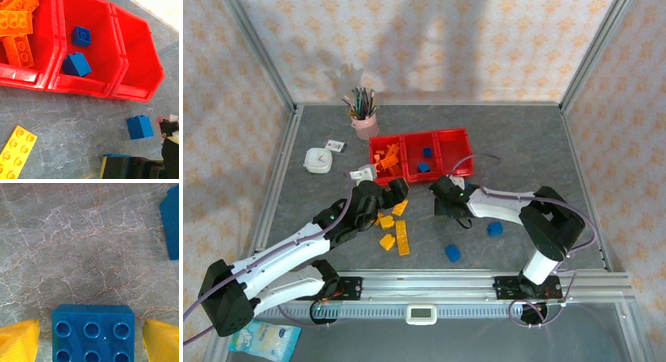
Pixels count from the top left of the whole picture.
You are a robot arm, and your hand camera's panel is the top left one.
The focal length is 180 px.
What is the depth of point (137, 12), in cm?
58.5
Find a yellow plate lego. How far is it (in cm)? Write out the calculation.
Pixel: (13, 155)
Edges: (2, 149), (25, 161)
Size in the image = √((25 - 2)² + (161 - 149)²) = 26 px
Physical size ≈ 3.2 cm
Distance = focal length × physical size / size in the image = 180 × 3.2 / 26 = 22.2 cm
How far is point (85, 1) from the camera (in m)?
0.327
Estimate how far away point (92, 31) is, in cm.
36.5
